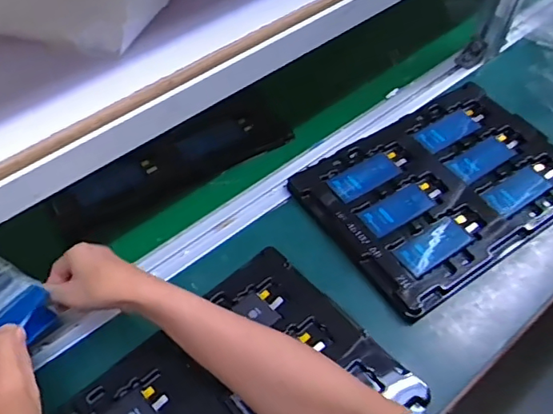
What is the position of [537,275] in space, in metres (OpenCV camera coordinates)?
(0.302, 0.079, 0.645)

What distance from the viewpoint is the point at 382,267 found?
619 millimetres

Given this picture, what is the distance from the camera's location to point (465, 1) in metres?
0.849

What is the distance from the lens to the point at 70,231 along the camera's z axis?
67.6 cm

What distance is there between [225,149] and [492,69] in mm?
415

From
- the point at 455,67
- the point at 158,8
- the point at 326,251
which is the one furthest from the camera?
the point at 455,67

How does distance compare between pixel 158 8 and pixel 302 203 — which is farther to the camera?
pixel 302 203

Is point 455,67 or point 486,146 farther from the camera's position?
point 455,67

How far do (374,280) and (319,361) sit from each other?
177mm

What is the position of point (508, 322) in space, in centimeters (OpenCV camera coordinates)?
(25.0, 12.5, 59.8)

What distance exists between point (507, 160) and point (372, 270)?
0.245m

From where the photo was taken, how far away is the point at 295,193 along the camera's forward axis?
69.1 centimetres

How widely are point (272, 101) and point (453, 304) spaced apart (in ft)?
1.234

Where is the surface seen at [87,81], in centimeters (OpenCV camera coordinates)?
(-17.8, -11.8, 51.3)

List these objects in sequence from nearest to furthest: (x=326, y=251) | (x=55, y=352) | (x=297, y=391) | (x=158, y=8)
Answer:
(x=297, y=391), (x=158, y=8), (x=55, y=352), (x=326, y=251)

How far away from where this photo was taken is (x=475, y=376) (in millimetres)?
590

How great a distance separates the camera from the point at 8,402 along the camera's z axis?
43.4cm

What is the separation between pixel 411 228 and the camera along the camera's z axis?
65.6 centimetres

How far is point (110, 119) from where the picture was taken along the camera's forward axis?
18.08 inches

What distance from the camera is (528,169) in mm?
715

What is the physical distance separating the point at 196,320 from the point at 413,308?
0.248m

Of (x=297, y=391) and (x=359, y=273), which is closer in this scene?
(x=297, y=391)

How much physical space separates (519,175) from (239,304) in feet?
1.312
